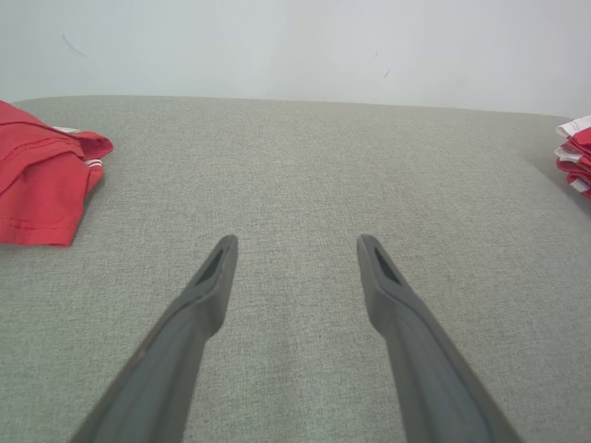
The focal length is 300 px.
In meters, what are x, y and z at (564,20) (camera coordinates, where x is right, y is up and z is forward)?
(0.538, 0.401, 0.564)

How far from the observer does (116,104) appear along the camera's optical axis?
1.213 feet

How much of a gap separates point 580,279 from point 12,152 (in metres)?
0.457

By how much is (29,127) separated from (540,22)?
827 mm

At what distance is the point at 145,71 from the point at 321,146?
393 millimetres

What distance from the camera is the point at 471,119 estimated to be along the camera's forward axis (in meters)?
0.458

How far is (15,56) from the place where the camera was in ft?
1.529

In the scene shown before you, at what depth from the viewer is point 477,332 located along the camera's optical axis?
0.698ft

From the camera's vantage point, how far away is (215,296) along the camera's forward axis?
8.5 cm

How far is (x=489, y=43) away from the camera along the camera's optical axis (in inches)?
22.71

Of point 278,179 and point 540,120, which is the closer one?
point 278,179

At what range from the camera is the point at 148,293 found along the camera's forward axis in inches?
7.76

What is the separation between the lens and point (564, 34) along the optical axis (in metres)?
0.585

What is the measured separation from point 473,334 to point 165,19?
1.915 ft

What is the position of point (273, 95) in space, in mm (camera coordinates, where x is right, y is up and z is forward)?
(-44, 248, 584)

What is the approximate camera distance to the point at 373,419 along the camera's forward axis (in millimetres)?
176

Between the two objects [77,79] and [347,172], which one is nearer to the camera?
[347,172]

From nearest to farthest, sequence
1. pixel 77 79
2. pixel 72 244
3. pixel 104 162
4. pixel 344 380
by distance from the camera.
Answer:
pixel 344 380
pixel 72 244
pixel 104 162
pixel 77 79

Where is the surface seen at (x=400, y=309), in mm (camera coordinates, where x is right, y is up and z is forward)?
(26, -22, 74)

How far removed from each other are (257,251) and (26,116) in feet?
0.693

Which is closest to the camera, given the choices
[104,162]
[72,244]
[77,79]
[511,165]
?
[72,244]

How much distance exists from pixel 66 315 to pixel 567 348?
34.3cm

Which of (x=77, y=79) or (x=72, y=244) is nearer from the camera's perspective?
(x=72, y=244)
